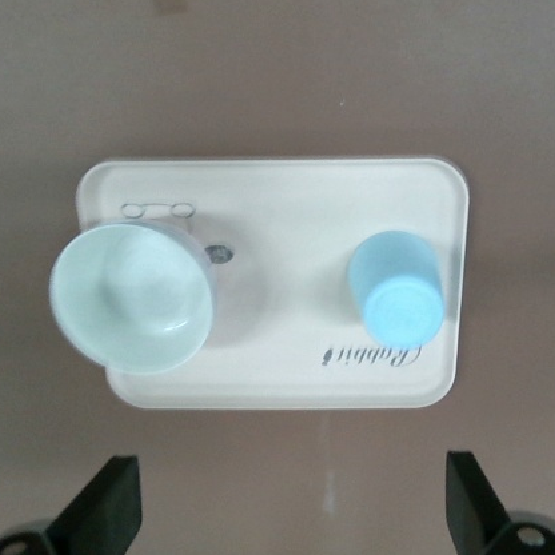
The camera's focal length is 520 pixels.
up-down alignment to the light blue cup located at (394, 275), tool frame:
Up by 4.1 cm.
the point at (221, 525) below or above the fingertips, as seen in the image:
Below.
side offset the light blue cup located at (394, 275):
Right by 5.4 cm.
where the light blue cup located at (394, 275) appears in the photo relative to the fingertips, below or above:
Above.
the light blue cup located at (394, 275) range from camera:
34.6 cm.
